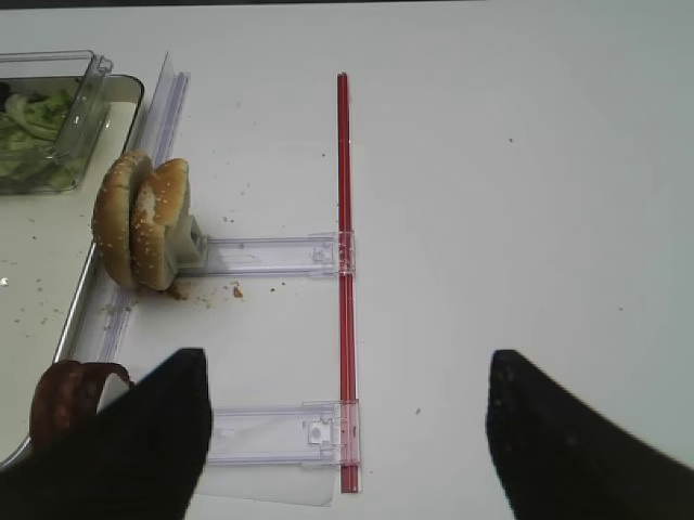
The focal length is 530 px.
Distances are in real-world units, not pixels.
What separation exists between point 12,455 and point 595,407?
350 millimetres

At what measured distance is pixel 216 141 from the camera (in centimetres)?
48.9

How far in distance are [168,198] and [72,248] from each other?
0.131 metres

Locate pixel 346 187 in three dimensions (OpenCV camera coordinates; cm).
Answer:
(-0.3, -4.8, 45.3)

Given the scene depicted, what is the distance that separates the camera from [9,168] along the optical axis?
425mm

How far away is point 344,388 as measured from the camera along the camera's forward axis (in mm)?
347

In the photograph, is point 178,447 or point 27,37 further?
point 27,37

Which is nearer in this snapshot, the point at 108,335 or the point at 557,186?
the point at 108,335

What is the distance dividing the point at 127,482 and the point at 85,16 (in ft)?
2.190

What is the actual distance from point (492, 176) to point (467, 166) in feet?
0.076

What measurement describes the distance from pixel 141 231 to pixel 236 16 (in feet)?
1.241

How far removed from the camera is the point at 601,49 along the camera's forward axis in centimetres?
56.7

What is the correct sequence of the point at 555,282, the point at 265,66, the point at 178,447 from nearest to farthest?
1. the point at 178,447
2. the point at 555,282
3. the point at 265,66

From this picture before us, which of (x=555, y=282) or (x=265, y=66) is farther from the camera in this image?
(x=265, y=66)

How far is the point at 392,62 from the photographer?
559 mm

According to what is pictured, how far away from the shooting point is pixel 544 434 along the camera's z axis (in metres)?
0.089

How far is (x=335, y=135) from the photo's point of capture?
49.3 cm

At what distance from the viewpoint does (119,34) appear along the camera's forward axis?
0.592 metres

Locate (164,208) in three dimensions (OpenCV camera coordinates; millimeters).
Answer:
(-116, -22, 333)

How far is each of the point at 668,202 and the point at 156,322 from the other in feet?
1.359

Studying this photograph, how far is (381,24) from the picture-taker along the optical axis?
0.601 meters

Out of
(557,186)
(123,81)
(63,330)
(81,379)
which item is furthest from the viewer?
(123,81)

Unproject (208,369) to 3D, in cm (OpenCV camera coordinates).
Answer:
(-9.5, 8.5, 35.6)
